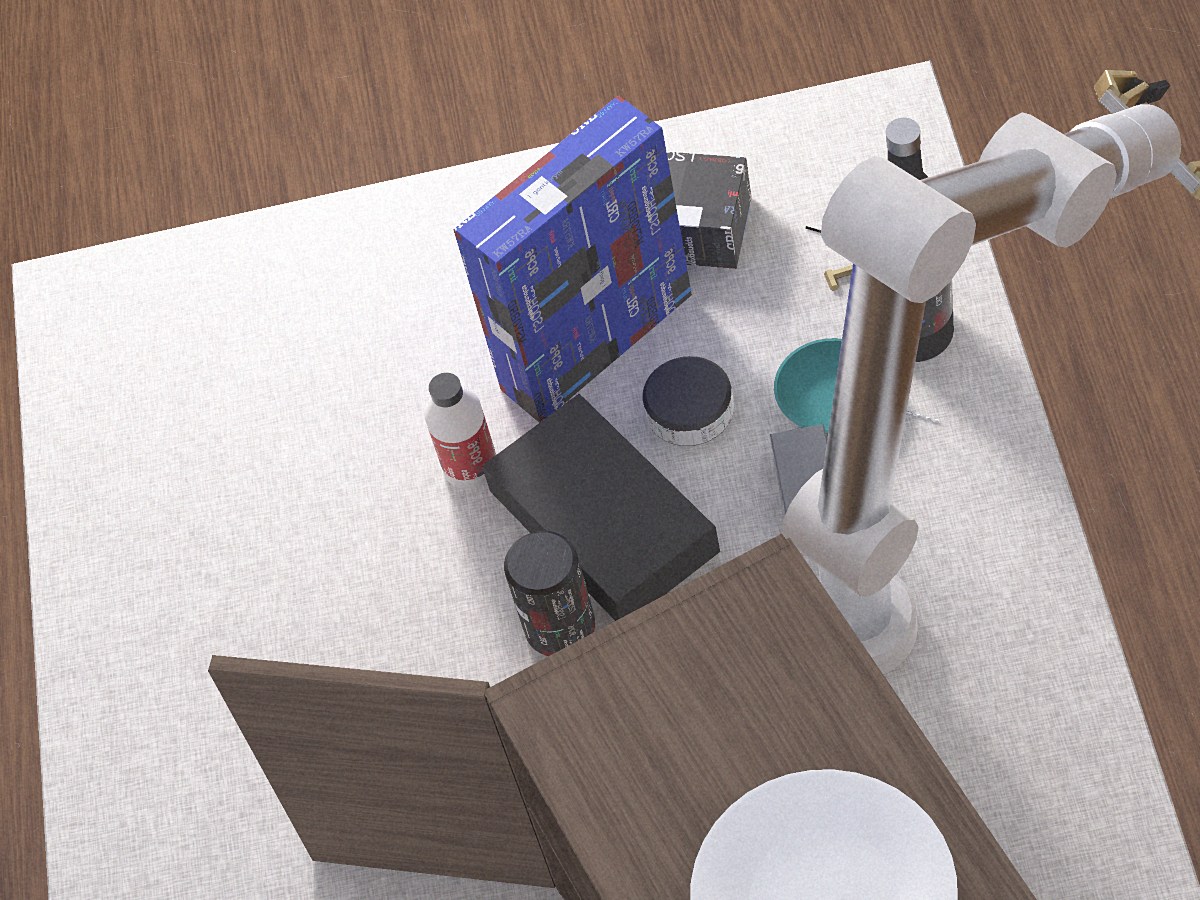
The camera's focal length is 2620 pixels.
Q: Say how far the can located at (549, 591) is from point (256, 651).
A: 0.32 meters.
Q: What's the depth to the box located at (603, 507)?
A: 2.41 meters.
Q: For the bottle located at (458, 431) and point (138, 20), which is farther from the camera?
A: Point (138, 20).
